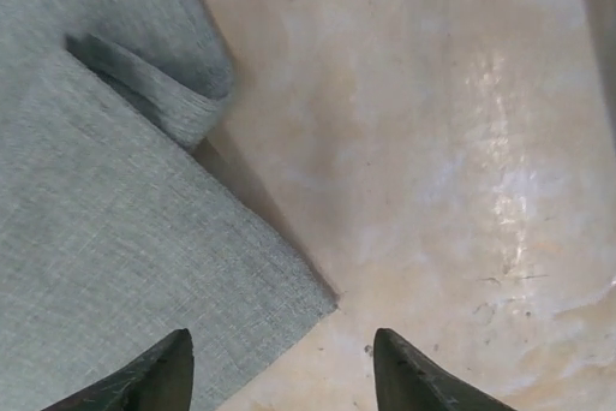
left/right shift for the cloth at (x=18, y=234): 4 inches left
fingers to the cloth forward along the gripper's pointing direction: 2 inches
